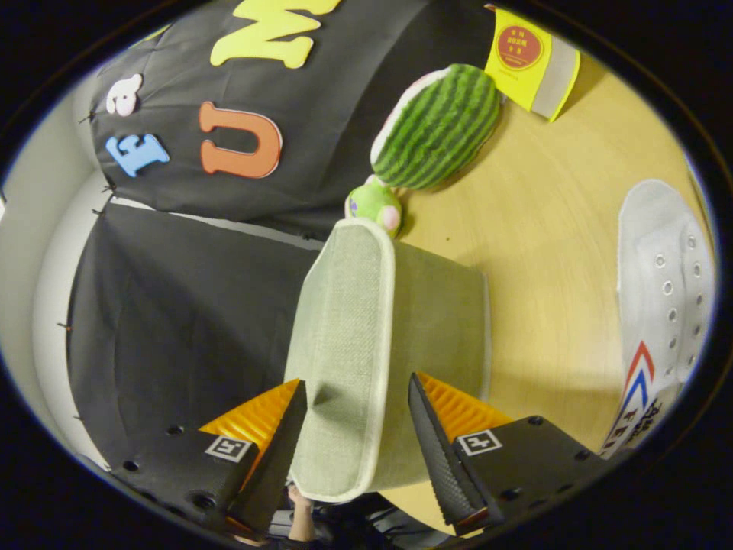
In the real scene, the spot at <451, 339> and the tabletop near <546, 229> are separated by 16.6cm, point to point.
From the spot at <550, 193> to the spot at <518, 215> it is 5.4cm.
The nearer to the camera, of the spot at <325, 134> and the spot at <550, 193>, is the spot at <550, 193>.
Along the depth axis, the spot at <518, 215> lies beyond the tabletop near <546, 229> by 3.9cm.
